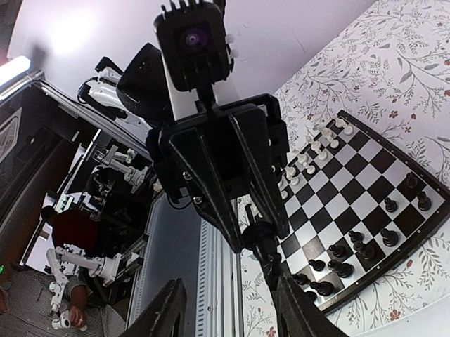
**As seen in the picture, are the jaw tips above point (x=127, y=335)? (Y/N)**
Y.

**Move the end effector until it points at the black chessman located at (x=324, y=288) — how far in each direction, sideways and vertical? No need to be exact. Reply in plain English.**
For a straight-on approach to the black chessman located at (x=324, y=288), shift the end effector 0.12 meters to the right and 0.16 meters down.

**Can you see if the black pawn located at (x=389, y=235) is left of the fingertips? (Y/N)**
N.

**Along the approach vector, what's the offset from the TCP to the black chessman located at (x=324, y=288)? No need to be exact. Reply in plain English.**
The fingertips would draw even with the black chessman located at (x=324, y=288) after a forward move of 0.10 meters.

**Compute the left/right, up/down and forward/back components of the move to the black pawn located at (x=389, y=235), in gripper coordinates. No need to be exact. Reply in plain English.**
The TCP reaches the black pawn located at (x=389, y=235) after a tool-frame translation of 0.19 meters to the right, 0.08 meters down and 0.11 meters forward.

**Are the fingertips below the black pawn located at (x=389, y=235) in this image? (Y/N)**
Y.

